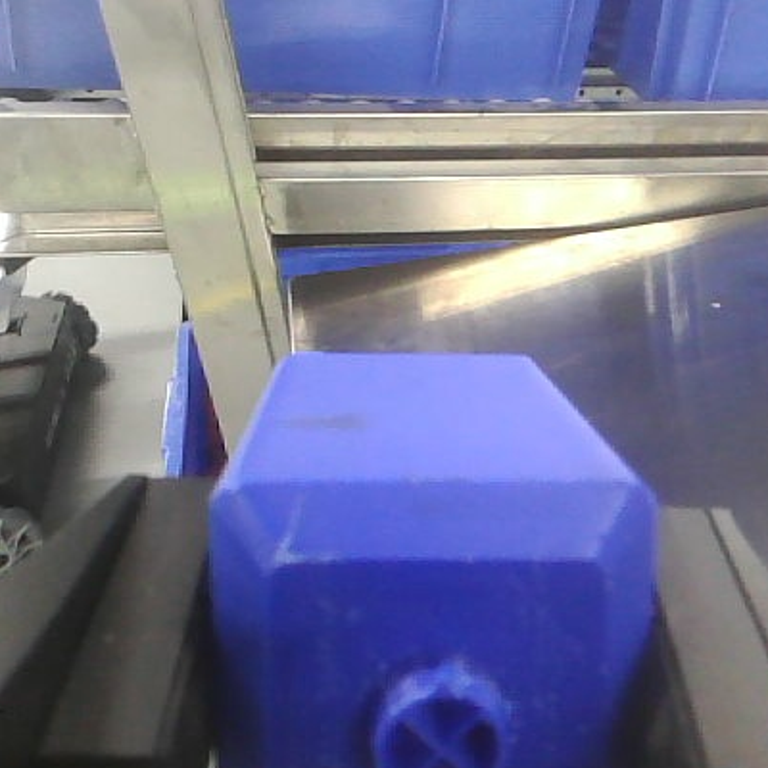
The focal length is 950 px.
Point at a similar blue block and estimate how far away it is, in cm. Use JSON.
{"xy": [434, 540], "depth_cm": 7.8}
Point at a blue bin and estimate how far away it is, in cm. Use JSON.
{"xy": [738, 18], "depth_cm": 66.6}
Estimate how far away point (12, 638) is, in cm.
7.6
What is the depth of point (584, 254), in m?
0.637
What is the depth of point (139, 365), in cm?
193.6
